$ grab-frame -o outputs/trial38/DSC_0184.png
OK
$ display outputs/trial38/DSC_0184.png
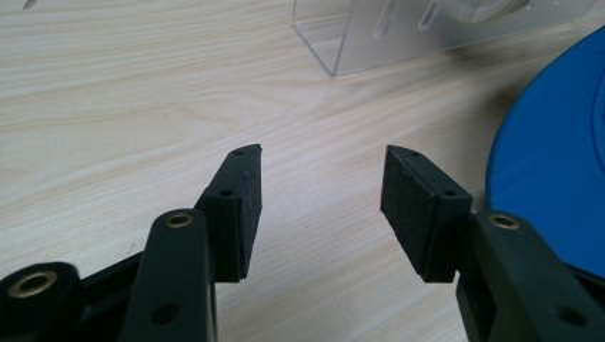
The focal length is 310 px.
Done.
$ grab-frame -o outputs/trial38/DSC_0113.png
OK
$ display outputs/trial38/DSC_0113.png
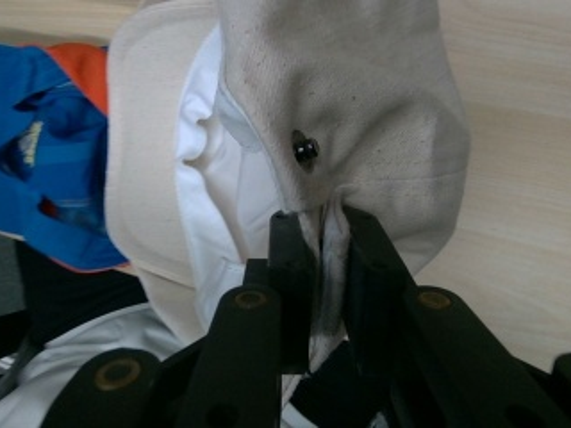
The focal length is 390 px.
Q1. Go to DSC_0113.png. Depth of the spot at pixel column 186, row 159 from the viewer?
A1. The spot at pixel column 186, row 159 sits about 0.262 meters away.

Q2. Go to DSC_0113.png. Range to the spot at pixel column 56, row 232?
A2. It's about 0.311 meters away.

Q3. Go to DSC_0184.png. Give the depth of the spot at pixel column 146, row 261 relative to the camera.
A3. 0.061 meters.

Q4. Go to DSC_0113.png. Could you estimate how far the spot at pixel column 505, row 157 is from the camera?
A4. About 0.245 meters.

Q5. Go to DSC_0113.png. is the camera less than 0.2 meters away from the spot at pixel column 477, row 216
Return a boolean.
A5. false

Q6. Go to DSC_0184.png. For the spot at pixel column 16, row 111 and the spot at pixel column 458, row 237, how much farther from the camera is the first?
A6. The spot at pixel column 16, row 111 is farther by 0.088 meters.

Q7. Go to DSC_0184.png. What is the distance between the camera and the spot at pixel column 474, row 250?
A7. The spot at pixel column 474, row 250 sits about 0.071 meters away.

